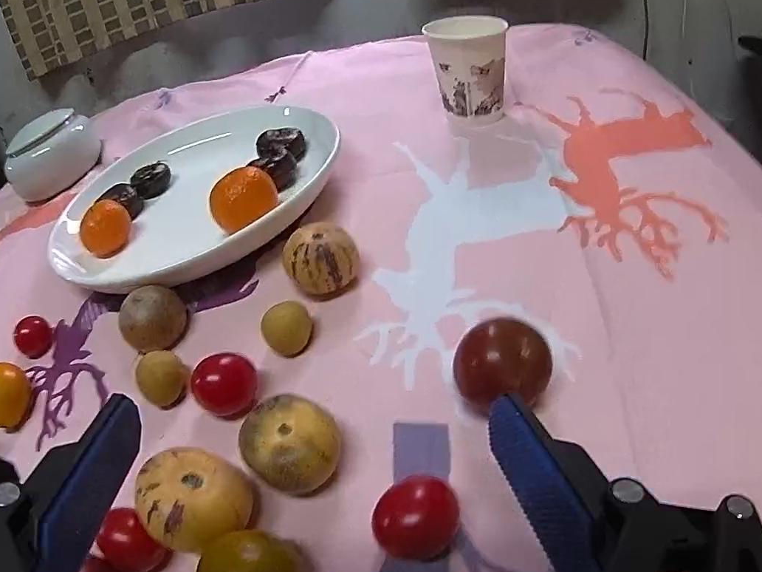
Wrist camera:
Sweeping your gaze up the frame from its lower edge, which would you notice first, the small red tomato at (416, 515) or the paper cup?
A) the paper cup B) the small red tomato
B)

Two claims: the paper cup is to the left of the dark red tomato at (222, 385), or the paper cup is to the right of the dark red tomato at (222, 385), from the camera's view. Which direction appears in the false claim: right or left?
A) right B) left
B)

After a left-right flip of the image, is the paper cup to the right or left of the dark red tomato at (222, 385)?
A) right B) left
B)

If pixel rows were numbered from the bottom of the photo upward, which of the small red tomato at (416, 515) or the dark red tomato at (222, 385) would sit on a higher-numbered row?
A) the dark red tomato B) the small red tomato
A)

Suppose someone stood far beyond both objects, looking straight back toward the camera. Which would be nearer to them, the paper cup or the small red tomato at (416, 515)?
A) the small red tomato B) the paper cup
B)

To fill a windowsill from end to end, which would you need a greater number of, the paper cup or the small red tomato at (416, 515)?
A) the small red tomato B) the paper cup
A)

